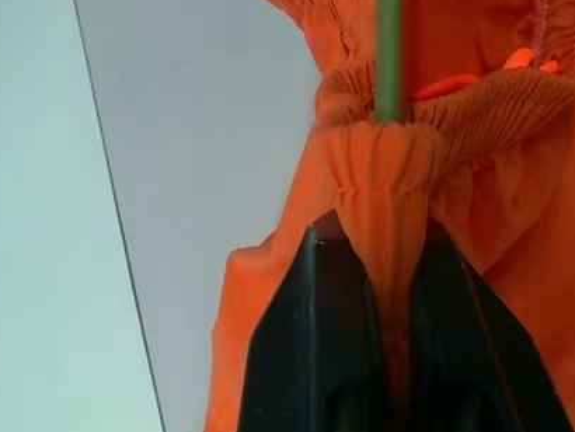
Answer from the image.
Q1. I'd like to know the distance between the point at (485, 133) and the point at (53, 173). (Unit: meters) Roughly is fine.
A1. The distance is about 0.34 m.

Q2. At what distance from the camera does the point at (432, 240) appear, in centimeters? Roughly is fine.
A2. Depth: 8 cm.

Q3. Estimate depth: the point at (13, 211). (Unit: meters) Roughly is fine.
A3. Maybe 0.39 m.

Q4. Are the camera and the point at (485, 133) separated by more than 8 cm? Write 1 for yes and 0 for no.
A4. 1

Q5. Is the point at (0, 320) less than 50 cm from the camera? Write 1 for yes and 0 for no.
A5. 1

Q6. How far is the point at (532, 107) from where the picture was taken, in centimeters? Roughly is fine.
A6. It's about 10 cm away.

